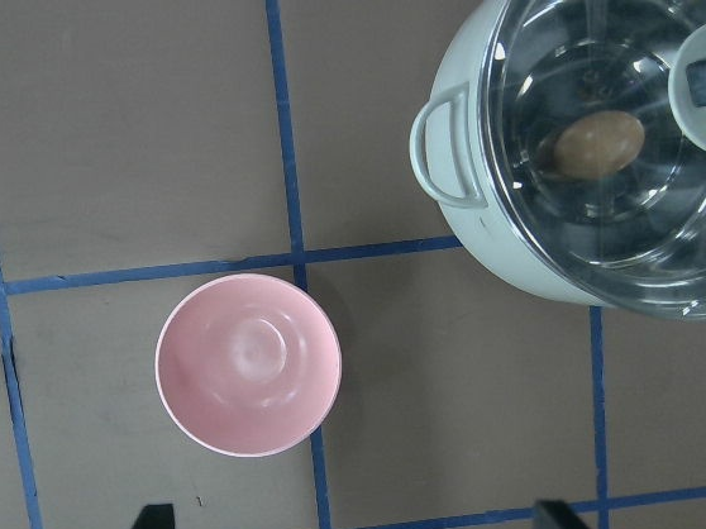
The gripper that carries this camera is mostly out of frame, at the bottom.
Relative to my fingers, the pot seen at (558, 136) is on my right.
From the look of it, the pink bowl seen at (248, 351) is 0.465 meters from the camera.
From the lens, the egg is about 0.392 meters away.
